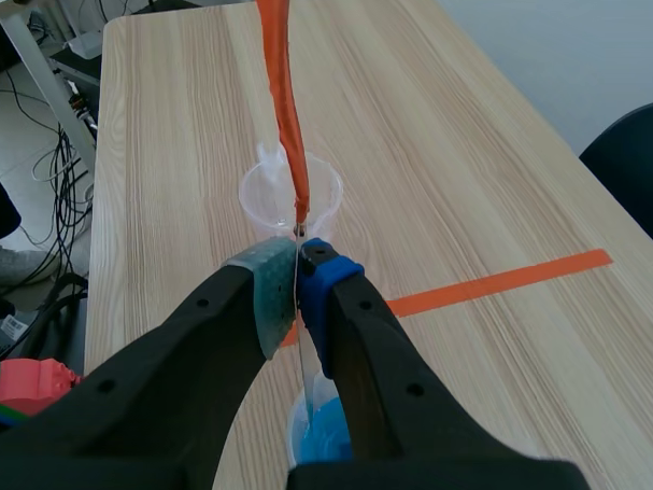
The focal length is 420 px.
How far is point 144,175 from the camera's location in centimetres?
52.2

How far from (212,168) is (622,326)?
0.482 m

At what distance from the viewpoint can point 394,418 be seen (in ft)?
0.198

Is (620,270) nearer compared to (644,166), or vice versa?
(620,270)

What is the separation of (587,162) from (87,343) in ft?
2.167

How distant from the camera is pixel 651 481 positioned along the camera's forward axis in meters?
0.322

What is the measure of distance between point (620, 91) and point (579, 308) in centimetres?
76.3

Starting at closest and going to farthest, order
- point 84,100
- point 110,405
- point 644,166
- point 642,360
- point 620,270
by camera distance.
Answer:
point 110,405 → point 642,360 → point 620,270 → point 644,166 → point 84,100

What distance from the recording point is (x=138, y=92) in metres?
0.621

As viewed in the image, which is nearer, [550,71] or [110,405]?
[110,405]

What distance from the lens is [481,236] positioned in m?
0.465

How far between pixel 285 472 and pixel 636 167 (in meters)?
0.561

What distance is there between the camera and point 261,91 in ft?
2.038

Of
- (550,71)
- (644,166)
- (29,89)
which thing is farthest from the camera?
(29,89)

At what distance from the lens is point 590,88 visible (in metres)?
0.948

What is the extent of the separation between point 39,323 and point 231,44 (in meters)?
0.525

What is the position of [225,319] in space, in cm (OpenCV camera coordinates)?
(-2.1, 1.6, 9.0)

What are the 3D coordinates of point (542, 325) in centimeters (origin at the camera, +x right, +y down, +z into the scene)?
(21.0, 7.8, 40.0)

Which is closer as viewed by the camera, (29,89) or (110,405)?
(110,405)

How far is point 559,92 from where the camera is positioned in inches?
39.08

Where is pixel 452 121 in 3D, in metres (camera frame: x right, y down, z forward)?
(0.175, -0.173, 0.582)

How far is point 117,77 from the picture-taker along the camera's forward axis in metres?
0.645

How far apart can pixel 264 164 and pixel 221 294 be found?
1.080 ft
